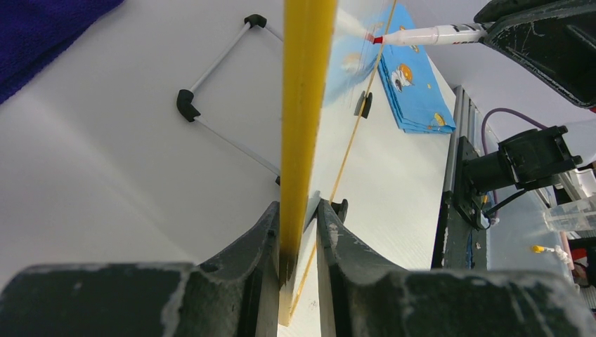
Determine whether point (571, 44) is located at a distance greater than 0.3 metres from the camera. No.
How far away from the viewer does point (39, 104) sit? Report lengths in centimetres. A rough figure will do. Approximately 17 centimetres.
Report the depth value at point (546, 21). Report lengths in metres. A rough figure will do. Approximately 0.15 metres.
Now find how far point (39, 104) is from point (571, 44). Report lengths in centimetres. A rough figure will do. Approximately 30 centimetres.
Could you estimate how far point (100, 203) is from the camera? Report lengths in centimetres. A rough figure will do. Approximately 18 centimetres.
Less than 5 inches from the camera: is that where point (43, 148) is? No.
